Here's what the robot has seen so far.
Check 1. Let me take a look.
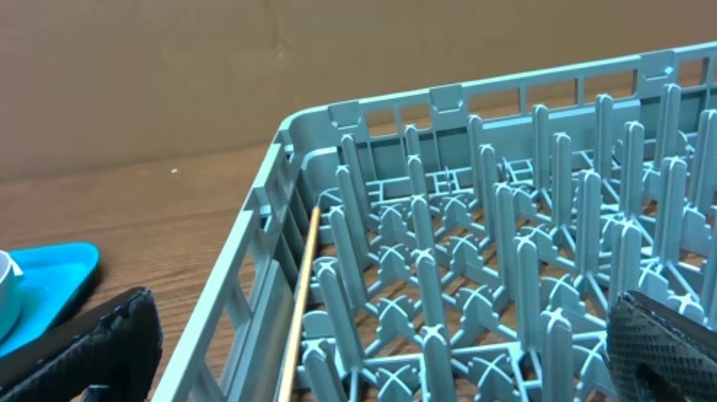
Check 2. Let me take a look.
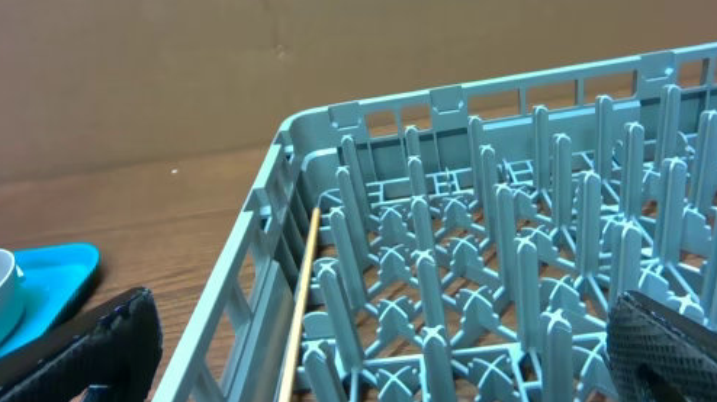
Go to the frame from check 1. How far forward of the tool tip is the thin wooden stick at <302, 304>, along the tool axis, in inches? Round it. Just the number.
7

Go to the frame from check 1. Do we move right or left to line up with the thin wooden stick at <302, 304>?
left

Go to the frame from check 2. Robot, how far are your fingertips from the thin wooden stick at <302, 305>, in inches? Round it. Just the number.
10

